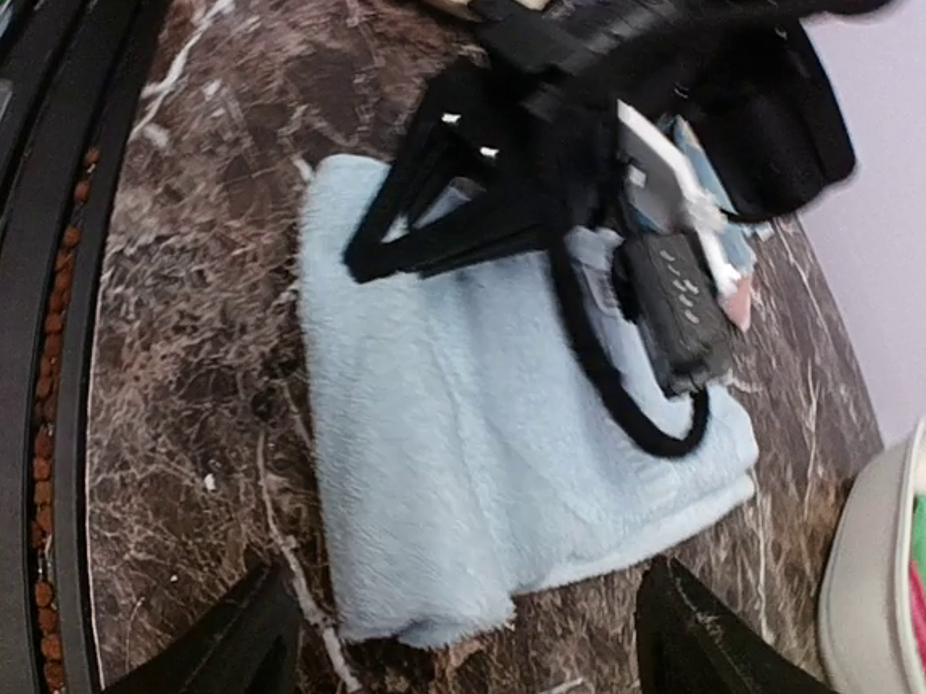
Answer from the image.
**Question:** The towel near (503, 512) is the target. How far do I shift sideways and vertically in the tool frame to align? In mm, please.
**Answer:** Go 14 mm right and 66 mm down.

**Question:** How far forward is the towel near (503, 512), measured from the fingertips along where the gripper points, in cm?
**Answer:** 8.2 cm.

